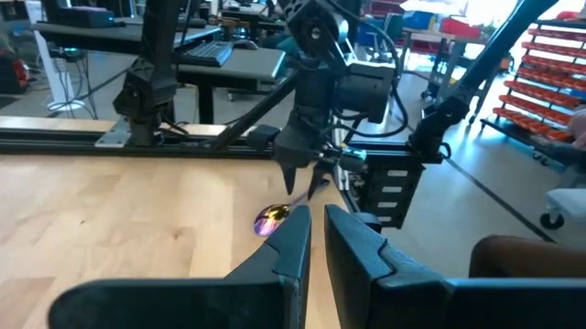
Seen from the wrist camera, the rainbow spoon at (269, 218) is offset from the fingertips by 5.0 cm to the left.
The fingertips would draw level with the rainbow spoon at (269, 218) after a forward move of 28.8 cm.
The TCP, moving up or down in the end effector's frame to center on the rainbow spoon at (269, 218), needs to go 16.5 cm down.
